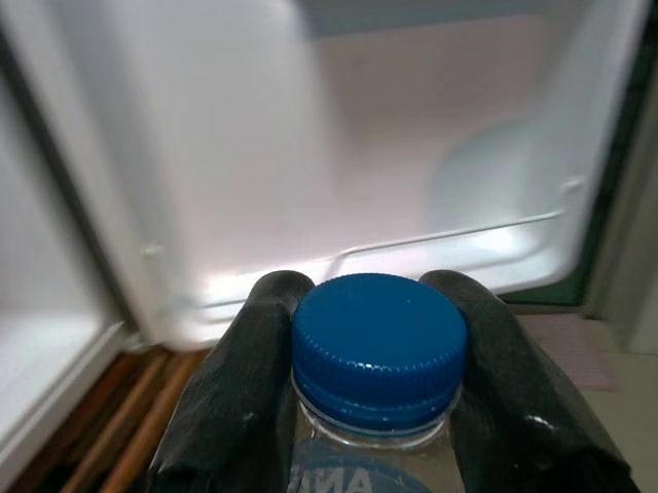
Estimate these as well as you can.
Q1. I'd like the distance from the camera to the blue cap near <380, 338>. I need it in cm. Leave out the unit.
A1. 6.5

Q2. Looking at the blue cap near <380, 338>, how wide is it? I need it in cm. Leave out the unit.
A2. 2.7

